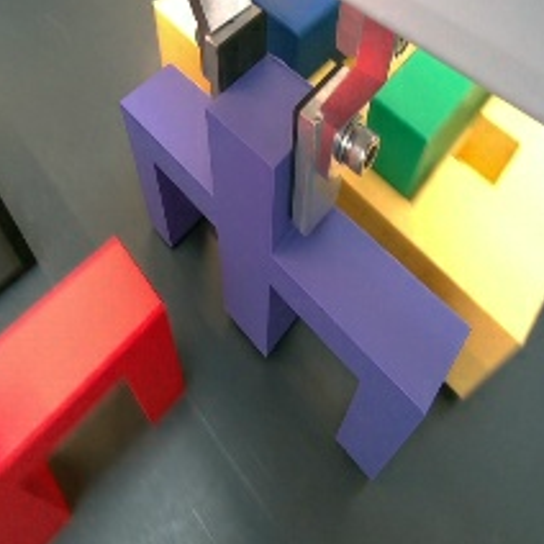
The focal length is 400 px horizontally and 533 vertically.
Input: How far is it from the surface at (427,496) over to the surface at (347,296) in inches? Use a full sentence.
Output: The estimated distance from the surface at (347,296) to the surface at (427,496) is 3.6 inches.
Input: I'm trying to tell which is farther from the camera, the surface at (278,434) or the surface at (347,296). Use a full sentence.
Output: Measured from the camera, the farther of the surface at (278,434) and the surface at (347,296) is the surface at (278,434).
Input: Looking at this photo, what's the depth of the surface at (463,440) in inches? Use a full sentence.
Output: Looking through the camera, the surface at (463,440) is about 7.7 inches away.
